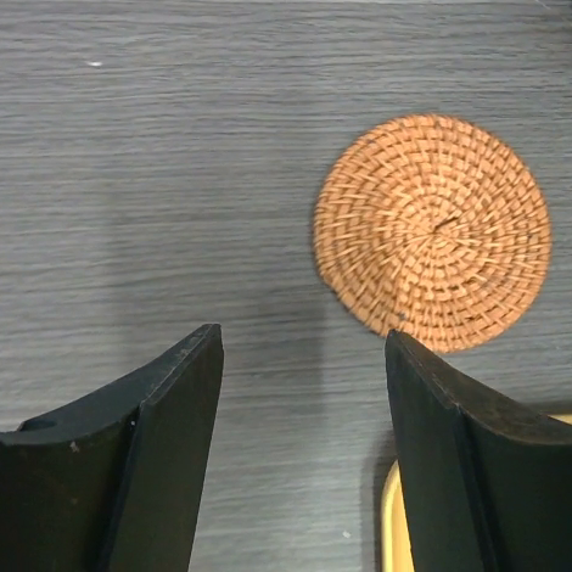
With 12 o'clock as straight ahead, which is closer to the direction of the woven coaster at x=432, y=222 for a viewer in front of the camera looking back at it: 3 o'clock or 9 o'clock? 9 o'clock
A puck slides from the woven coaster at x=432, y=222 horizontally toward the right border of the image. Will it go over the image's central vertical line? No
